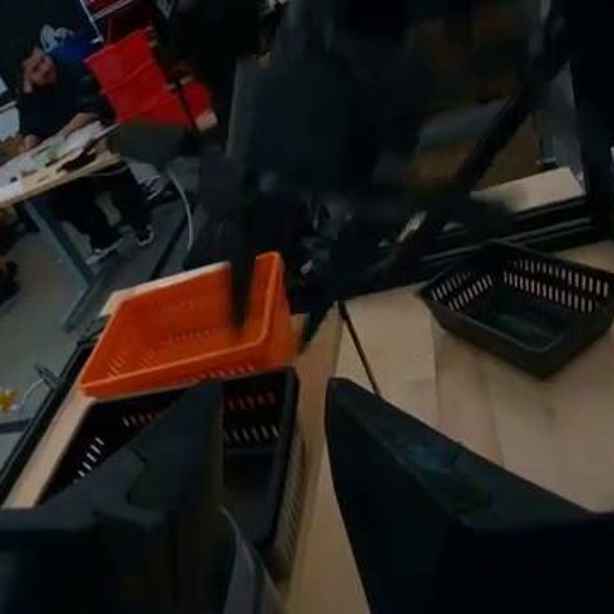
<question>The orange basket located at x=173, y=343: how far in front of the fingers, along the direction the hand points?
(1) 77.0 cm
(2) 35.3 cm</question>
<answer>2</answer>
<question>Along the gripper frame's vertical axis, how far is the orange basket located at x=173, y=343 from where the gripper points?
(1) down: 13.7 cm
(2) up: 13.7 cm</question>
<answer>1</answer>
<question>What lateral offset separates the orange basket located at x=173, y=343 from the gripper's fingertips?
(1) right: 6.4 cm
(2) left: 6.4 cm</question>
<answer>2</answer>
